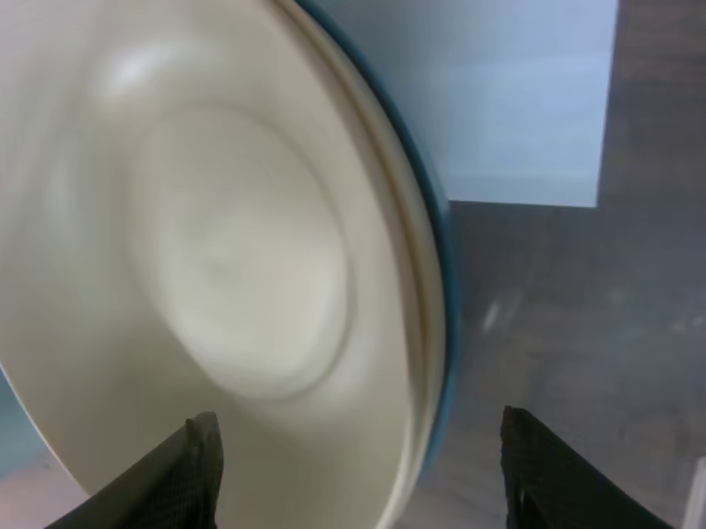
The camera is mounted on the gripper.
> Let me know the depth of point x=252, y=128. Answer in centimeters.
Around 16.8 centimeters.
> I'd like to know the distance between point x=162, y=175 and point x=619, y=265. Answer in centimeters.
~17.1 centimeters
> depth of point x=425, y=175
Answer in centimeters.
The depth is 16.6 centimeters.
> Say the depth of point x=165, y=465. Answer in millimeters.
About 70 millimeters from the camera.
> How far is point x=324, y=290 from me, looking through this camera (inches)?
It's 6.8 inches away.
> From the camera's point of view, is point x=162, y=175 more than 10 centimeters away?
yep
